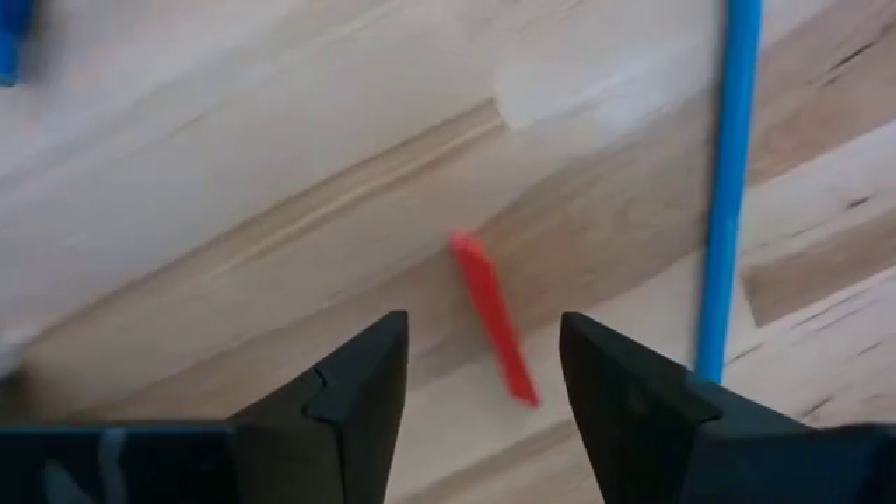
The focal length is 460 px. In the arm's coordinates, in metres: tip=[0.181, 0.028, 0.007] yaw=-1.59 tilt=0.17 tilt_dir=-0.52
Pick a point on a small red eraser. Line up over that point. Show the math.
Small red eraser: pixel (493, 317)
Going straight down, the gripper lands at: (482, 312)
Error right in the picture ≈ 0.003 m
Error up in the picture ≈ -0.002 m
Picture right, in the arm's axes = (cos(yaw), sin(yaw)) = (cos(-1.59), sin(-1.59)) = (-0.019, -1.000)
Picture up, in the arm's axes = (-sin(yaw), cos(yaw)) = (1.000, -0.019)
Move = error right · picture right + error up · picture up = 0.003 · (-0.019, -1.000) + (-0.002) · (1.000, -0.019) = (-0.002, -0.003) m
New position = tip + move = (0.181, 0.028) + (-0.002, -0.003) = (0.179, 0.025) m
Distance to move = √((-0.002)² + (-0.003)²) = 0.004 m
Lined up before the move (within 0.02 m)? 0.004 < 0.02, so yes
